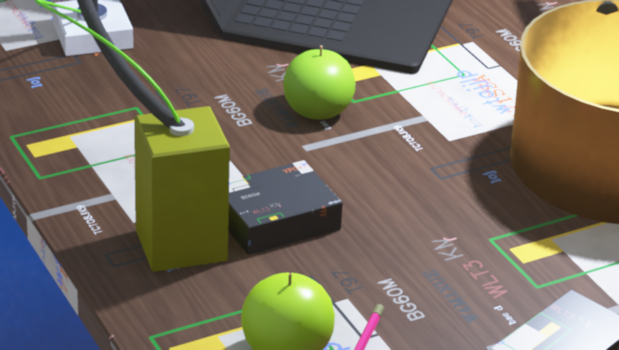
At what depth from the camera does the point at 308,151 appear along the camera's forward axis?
1678 millimetres

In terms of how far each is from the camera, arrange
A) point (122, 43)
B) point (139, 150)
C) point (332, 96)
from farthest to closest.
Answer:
point (122, 43) → point (332, 96) → point (139, 150)

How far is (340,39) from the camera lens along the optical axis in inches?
71.73

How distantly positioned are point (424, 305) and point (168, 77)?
410mm

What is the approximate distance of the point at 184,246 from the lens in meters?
1.511

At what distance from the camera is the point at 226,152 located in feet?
4.829

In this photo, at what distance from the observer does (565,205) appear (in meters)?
1.614

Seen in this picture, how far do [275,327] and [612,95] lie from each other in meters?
0.517

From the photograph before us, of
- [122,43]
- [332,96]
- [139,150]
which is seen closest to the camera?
[139,150]

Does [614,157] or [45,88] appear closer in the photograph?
[614,157]

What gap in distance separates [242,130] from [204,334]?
0.298 m

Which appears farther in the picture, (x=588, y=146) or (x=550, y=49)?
(x=550, y=49)

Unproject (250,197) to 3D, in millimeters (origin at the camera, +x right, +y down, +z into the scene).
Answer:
(-50, 19, 1562)

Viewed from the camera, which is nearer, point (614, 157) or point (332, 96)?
point (614, 157)

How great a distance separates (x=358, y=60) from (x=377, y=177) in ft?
0.639

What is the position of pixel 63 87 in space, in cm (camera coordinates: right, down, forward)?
(-23.3, -8.3, 175.1)

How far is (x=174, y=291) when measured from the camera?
4.919 ft

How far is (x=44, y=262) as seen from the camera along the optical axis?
1565 millimetres

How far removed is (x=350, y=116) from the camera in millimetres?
1730

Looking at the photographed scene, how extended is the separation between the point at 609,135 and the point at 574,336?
0.918 ft

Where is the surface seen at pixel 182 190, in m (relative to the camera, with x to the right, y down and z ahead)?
(-0.102, 0.013, 1.479)

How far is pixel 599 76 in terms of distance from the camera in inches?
68.59

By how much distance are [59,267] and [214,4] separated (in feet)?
1.331
